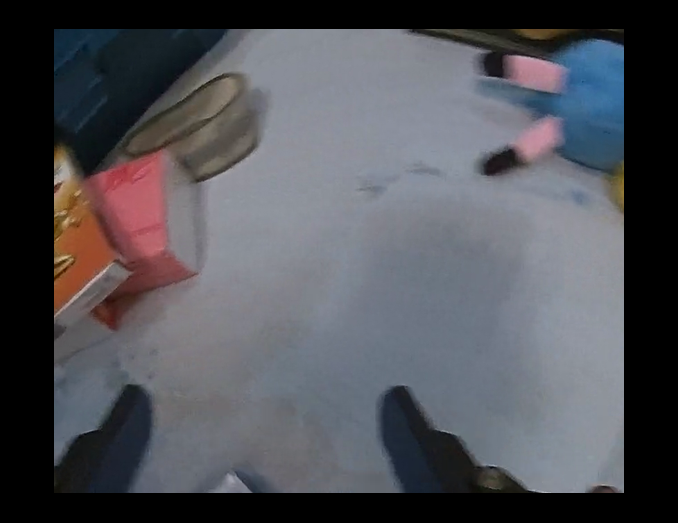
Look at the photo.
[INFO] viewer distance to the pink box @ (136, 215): 24.5 cm
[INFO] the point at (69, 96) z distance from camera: 24.3 cm
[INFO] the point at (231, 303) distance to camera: 25.9 cm
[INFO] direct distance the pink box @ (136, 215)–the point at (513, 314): 23.7 cm
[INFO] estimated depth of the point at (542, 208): 27.0 cm
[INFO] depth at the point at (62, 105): 24.1 cm
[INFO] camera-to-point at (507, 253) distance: 25.6 cm
